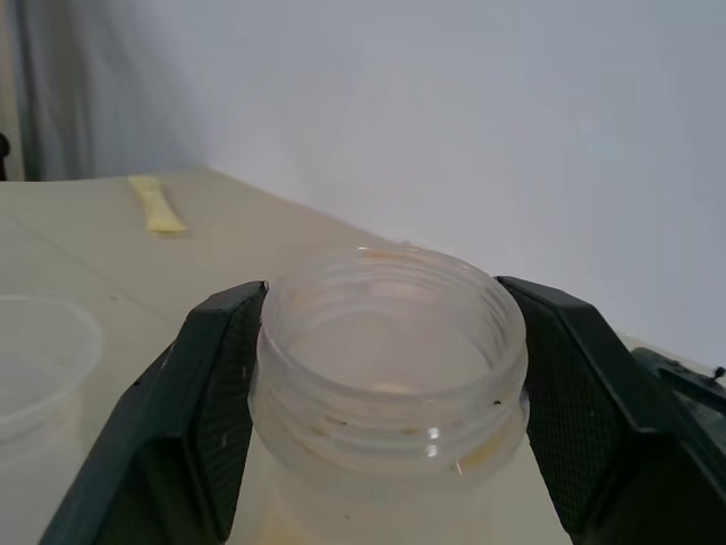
Q1. distance from camera to the surface at column 390, row 234? I need it in centimeters. Number only.
A1. 72.2

Q2. Judging from the image, how far is the surface at column 390, row 234 from the surface at column 597, row 411? I need it in centimeters. Number only.
A2. 66.5

Q3. Need depth of the surface at column 294, row 434 from the camera. I need it in centimeters. Number only.
A3. 7.3

Q4. What's the camera's distance to the surface at column 190, row 134? I need it in centimeters. Number only.
A4. 89.0

